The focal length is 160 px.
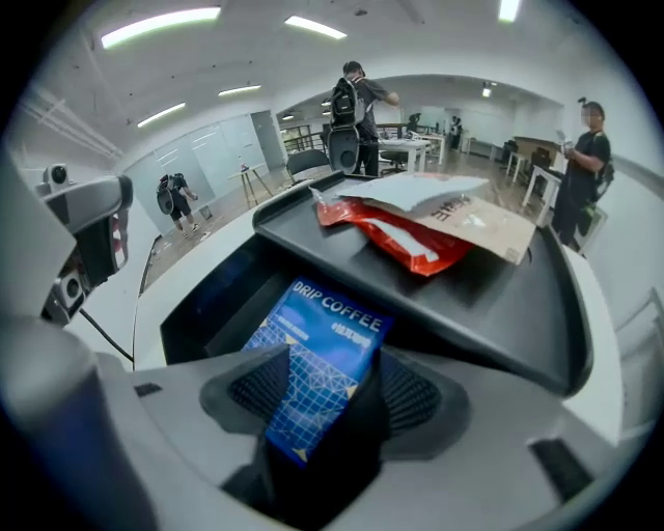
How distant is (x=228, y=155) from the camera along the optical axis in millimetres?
3761

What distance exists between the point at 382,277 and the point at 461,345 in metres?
0.050

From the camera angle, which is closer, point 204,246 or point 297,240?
point 297,240

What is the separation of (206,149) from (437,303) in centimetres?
606.9

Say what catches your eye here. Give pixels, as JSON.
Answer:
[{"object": "blue packet", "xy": [322, 333]}]

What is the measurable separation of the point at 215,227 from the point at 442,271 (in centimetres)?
327.4

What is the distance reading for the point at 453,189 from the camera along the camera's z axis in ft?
0.254

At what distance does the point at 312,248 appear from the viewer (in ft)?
0.324

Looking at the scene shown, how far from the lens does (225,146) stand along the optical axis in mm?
3563

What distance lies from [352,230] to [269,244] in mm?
82

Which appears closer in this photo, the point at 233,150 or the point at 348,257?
the point at 348,257

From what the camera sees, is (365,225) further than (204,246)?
No

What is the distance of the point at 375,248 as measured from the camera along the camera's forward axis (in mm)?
89

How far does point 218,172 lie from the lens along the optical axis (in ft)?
12.418

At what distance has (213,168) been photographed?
361.3 centimetres

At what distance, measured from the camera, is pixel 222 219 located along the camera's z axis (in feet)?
8.575

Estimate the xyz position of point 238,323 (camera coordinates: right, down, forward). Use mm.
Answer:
(-98, 56, 143)

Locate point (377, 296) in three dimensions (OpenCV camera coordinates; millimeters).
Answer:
(21, 13, 72)
